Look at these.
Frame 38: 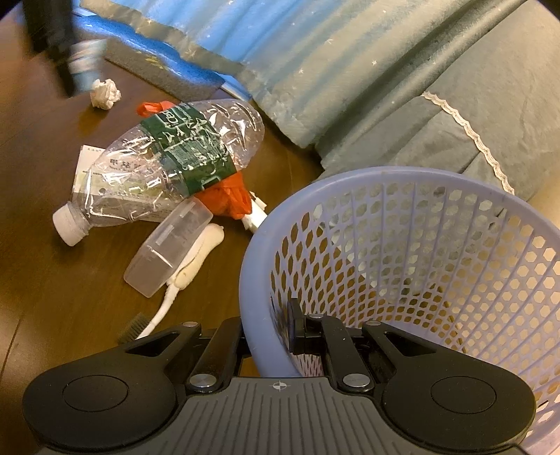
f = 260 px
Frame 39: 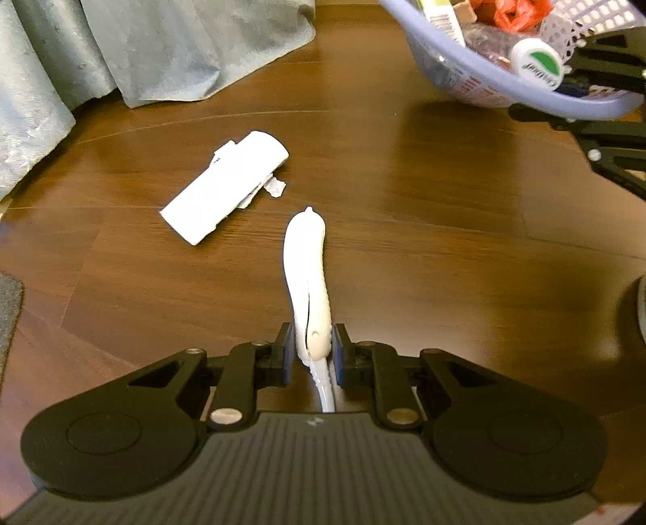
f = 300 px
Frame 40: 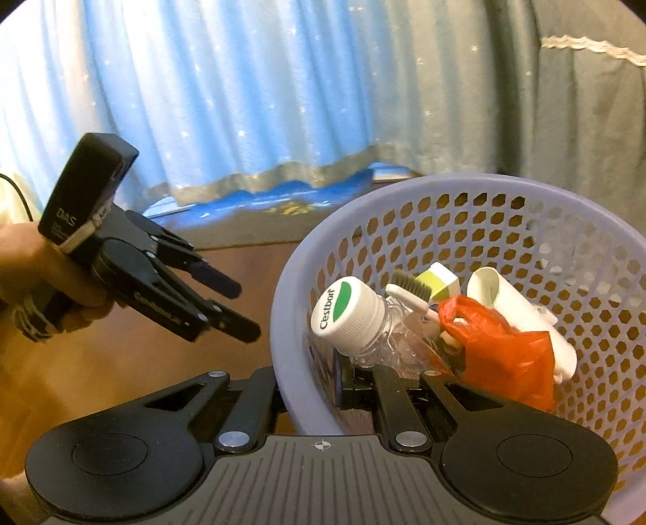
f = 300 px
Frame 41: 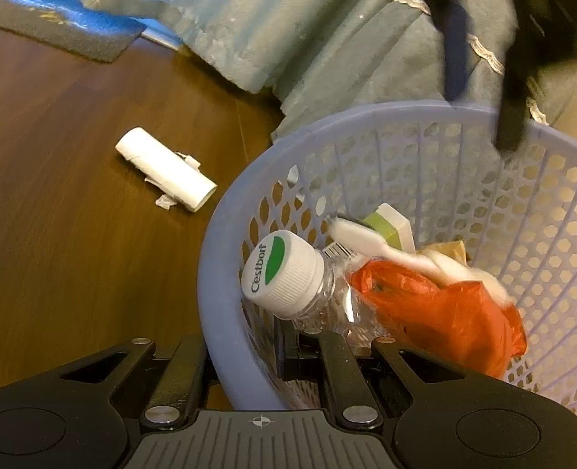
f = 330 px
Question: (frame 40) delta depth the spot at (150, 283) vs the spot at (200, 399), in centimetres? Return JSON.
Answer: {"value_cm": 13.4}

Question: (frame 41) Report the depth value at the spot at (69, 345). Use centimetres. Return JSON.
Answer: {"value_cm": 19.6}

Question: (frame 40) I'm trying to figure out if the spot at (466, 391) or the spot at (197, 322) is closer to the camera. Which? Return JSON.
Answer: {"value": "spot at (466, 391)"}

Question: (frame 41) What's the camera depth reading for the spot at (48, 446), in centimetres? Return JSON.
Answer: {"value_cm": 4.4}

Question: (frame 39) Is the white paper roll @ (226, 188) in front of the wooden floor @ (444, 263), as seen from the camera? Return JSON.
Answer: {"value": false}

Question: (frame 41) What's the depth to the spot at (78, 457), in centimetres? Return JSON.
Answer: {"value_cm": 4.4}

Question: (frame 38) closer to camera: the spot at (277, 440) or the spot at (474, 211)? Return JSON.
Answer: {"value": "spot at (277, 440)"}

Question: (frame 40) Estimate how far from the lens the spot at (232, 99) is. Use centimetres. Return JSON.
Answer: {"value_cm": 61.4}

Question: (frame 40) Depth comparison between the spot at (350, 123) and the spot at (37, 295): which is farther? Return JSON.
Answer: {"value": "spot at (350, 123)"}

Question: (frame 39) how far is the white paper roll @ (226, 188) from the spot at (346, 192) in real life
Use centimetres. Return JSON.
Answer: {"value_cm": 9.0}

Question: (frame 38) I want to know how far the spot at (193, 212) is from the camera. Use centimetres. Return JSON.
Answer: {"value_cm": 27.6}

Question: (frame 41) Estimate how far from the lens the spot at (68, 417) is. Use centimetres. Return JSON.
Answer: {"value_cm": 5.3}

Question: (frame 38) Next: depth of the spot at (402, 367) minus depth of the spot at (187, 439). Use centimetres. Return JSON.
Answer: {"value_cm": 2.1}

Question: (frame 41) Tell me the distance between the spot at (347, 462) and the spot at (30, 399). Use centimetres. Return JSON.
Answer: {"value_cm": 6.4}

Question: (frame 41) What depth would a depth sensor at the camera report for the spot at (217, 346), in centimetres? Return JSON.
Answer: {"value_cm": 9.6}

